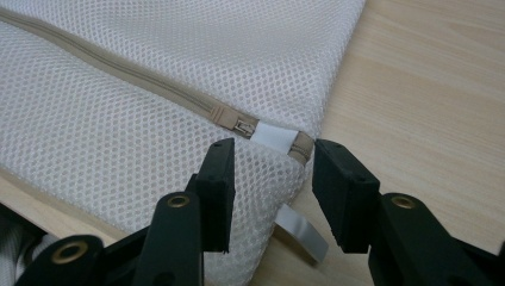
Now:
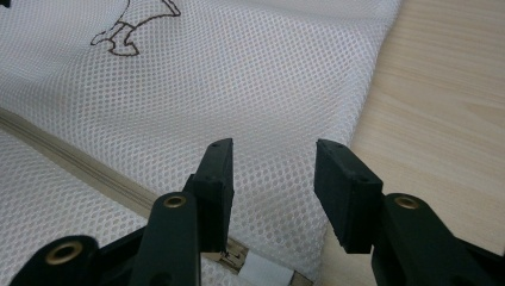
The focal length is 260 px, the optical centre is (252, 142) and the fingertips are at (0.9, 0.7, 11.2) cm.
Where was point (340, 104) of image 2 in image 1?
[334, 23]
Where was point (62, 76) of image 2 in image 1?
out of view
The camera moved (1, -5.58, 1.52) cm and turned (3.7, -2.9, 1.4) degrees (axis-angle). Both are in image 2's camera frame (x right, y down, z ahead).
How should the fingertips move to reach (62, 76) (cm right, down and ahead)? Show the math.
Match in image 1: out of view, so can't triangulate
Depth ~ 19.0 cm
Right of the camera = (x - centre x) * depth / focal length = (62 - 252) * 19.0 / 260 = -13.9 cm
Down from the camera = (y - centre y) * depth / focal length = (76 - 142) * 19.0 / 260 = -4.8 cm
Offset = (right, down, depth) - fingertips = (-13.9, -4.8, 19.0) - (0.9, 0.7, 11.2) = (-14.8, -5.5, 7.8) cm
If I closed now, would that point be between the fingertips? no
